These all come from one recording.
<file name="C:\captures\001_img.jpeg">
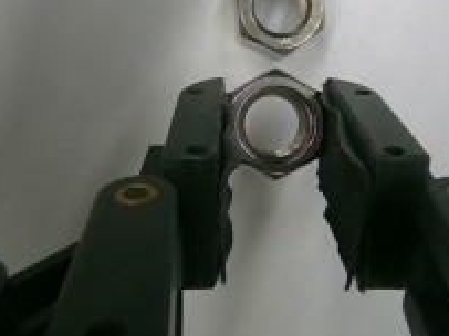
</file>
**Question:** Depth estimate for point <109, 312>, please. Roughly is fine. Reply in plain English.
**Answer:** Looking through the camera, point <109, 312> is about 0.06 meters away.

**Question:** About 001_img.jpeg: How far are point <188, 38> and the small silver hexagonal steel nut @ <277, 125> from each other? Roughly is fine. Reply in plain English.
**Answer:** Between point <188, 38> and the small silver hexagonal steel nut @ <277, 125>, the distance is 0.03 meters.

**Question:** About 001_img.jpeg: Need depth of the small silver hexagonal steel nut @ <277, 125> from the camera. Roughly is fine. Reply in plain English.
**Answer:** As far as I can tell, the small silver hexagonal steel nut @ <277, 125> is 0.12 meters from the camera.

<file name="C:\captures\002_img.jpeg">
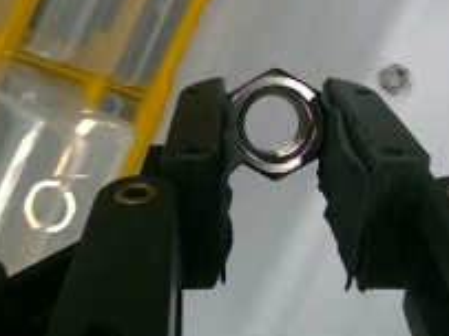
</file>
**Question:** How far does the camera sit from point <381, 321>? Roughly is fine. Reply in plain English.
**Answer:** Along the camera's viewing axis, point <381, 321> is 0.38 meters out.

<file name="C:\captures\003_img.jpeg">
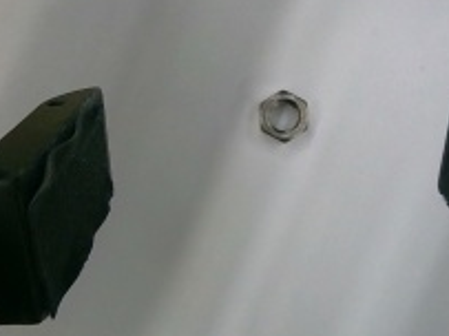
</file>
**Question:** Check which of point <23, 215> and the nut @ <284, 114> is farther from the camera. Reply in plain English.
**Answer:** From the camera's viewpoint, the farther of point <23, 215> and the nut @ <284, 114> is the nut @ <284, 114>.

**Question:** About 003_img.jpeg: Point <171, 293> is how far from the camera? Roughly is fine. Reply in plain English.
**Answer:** The camera's distance to point <171, 293> comes out to 0.23 meters.

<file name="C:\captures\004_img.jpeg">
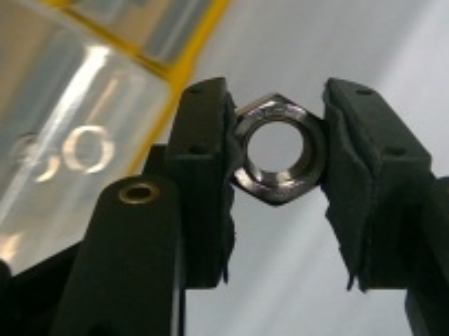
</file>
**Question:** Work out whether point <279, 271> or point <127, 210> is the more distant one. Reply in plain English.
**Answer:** Ranking point <279, 271> and point <127, 210> by depth, the farther comes out as point <279, 271>.

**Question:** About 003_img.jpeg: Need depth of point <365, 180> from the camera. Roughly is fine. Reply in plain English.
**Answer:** The distance between the lens and point <365, 180> is 0.22 meters.

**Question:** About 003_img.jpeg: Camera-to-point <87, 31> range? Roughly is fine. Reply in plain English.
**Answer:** Relative to the camera, point <87, 31> sits at a depth of 0.22 meters.

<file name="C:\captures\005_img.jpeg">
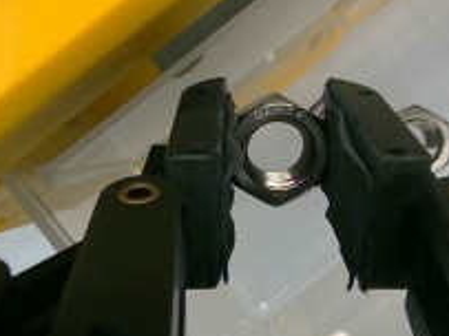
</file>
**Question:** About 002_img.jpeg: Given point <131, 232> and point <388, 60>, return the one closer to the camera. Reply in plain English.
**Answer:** Checking point <131, 232> against point <388, 60>, the one with less depth is point <131, 232>.

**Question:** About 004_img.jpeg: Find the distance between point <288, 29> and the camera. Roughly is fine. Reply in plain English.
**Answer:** Looking through the camera, point <288, 29> is about 0.41 meters away.

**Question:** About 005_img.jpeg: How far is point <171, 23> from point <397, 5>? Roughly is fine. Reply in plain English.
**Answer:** A string stretched from point <171, 23> to point <397, 5> would measure 0.34 meters.

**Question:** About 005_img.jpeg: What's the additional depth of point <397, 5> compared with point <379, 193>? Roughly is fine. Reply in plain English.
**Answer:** Taking point <379, 193> as the reference, point <397, 5> is farther away by 0.28 meters.

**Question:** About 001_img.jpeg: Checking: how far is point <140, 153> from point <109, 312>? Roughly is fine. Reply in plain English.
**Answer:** The segment joining point <140, 153> and point <109, 312> has a length of 0.07 meters.

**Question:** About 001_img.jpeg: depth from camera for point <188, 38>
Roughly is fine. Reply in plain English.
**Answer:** Along the camera's viewing axis, point <188, 38> is 0.12 meters out.

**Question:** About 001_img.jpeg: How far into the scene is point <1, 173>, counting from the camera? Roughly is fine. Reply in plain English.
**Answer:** Looking through the camera, point <1, 173> is about 0.12 meters away.

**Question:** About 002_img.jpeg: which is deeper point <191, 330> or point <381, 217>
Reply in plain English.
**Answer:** Of point <191, 330> and point <381, 217>, the one with the larger depth is point <191, 330>.

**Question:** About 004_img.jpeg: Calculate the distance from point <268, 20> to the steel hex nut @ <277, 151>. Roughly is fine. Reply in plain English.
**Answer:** The actual distance between point <268, 20> and the steel hex nut @ <277, 151> is close to 0.11 meters.

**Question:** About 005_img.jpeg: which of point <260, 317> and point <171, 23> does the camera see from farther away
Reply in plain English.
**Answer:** Of point <260, 317> and point <171, 23>, the one sitting further away is point <260, 317>.

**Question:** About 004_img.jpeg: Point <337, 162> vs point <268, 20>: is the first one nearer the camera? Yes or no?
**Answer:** yes

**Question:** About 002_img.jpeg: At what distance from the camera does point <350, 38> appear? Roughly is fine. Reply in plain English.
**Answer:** The depth at point <350, 38> is 0.38 meters.

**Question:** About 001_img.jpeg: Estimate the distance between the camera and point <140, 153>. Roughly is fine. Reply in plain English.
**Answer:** In camera coordinates, point <140, 153> has a depth of 0.13 meters.

